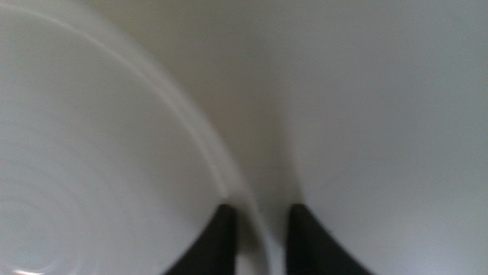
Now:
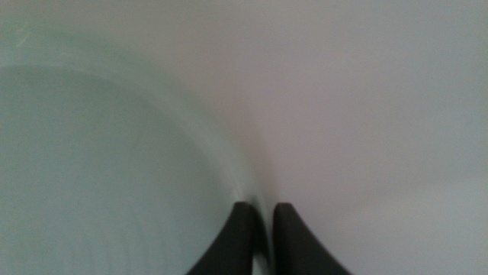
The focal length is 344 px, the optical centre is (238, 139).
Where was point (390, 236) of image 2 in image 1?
out of view
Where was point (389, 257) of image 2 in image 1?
out of view
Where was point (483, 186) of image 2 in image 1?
out of view
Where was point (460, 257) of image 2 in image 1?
out of view
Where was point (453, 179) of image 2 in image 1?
out of view
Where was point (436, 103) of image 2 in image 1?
out of view
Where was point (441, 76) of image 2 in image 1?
out of view
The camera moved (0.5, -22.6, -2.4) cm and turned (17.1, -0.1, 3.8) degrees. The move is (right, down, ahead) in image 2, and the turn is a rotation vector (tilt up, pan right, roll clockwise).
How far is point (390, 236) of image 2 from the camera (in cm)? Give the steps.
In image 1: out of view, so can't triangulate
Estimated depth ≈ 12.8 cm
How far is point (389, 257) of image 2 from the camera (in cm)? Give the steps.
In image 1: out of view, so can't triangulate
Estimated depth ≈ 12.8 cm
